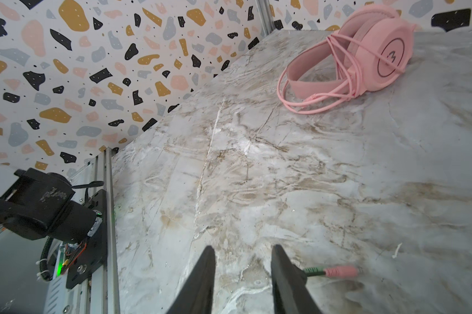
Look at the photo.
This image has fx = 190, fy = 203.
If I add a logo on one half, which half keeps it off the pink headphones @ x=370, y=56, left or right?
left

Would the left arm have the shorter reach to the pink-and-green plug @ x=334, y=270, if arms stood at the photo's left and right edges?
no

